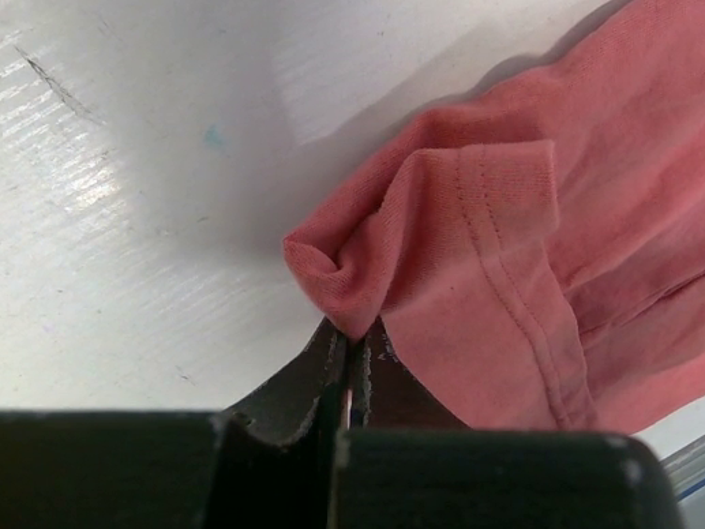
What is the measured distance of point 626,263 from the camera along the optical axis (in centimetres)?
19.3

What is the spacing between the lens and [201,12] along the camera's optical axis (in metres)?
0.112

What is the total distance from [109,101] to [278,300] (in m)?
0.073

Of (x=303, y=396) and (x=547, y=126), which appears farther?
(x=547, y=126)

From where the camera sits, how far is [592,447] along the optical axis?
3.2 centimetres

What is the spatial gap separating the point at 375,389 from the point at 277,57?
0.078 meters

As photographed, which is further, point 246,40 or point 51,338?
point 51,338

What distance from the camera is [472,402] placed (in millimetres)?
197

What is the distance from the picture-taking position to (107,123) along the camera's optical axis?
11.9 cm

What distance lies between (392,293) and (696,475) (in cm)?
38.1

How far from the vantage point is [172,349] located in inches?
6.46

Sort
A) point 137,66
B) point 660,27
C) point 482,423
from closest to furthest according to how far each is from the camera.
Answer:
point 137,66, point 660,27, point 482,423

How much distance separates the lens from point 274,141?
13.4 centimetres

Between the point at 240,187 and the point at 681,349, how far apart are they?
0.692 feet

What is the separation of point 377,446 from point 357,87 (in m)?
0.113

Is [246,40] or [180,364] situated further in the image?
[180,364]

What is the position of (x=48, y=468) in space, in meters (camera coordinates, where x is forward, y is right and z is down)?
(0.033, -0.018, 0.012)

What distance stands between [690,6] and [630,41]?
19mm

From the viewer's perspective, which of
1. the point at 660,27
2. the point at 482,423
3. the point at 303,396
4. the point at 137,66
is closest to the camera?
the point at 303,396

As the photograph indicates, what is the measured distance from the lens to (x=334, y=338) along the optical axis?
119mm

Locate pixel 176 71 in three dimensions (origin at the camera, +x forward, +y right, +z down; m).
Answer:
(0.117, -0.038, -0.042)

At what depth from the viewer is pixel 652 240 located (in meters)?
0.189

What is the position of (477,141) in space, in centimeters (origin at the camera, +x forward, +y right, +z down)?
(14.1, 3.4, -3.3)
